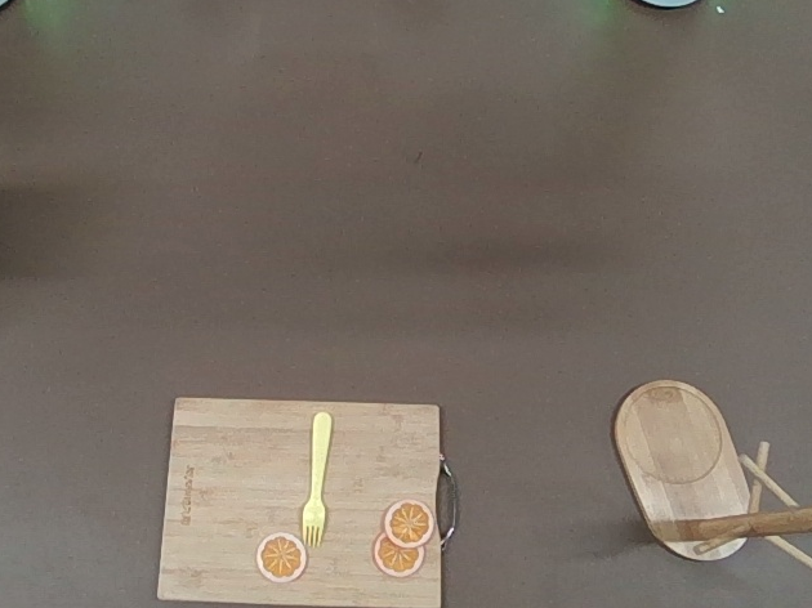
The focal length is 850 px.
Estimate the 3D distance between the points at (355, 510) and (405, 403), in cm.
14.3
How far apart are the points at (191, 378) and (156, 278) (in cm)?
14.6
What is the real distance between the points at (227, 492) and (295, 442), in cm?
10.1
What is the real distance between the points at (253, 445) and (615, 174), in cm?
61.7
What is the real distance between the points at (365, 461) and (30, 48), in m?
0.784
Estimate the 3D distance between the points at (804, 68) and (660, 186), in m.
0.304
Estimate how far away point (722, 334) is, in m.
1.096
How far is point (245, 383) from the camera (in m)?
1.085
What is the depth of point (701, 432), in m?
1.043
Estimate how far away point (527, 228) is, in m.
1.152
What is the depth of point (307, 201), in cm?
117.1
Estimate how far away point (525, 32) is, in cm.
126.6
